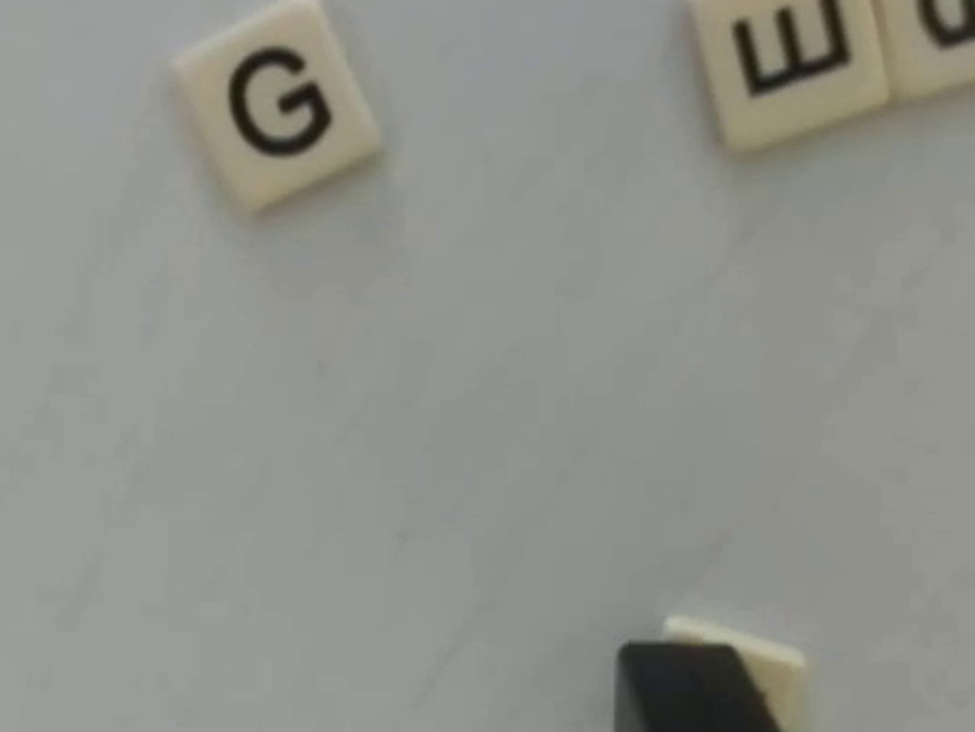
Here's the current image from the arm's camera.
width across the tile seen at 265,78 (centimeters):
2
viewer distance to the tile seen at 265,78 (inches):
6
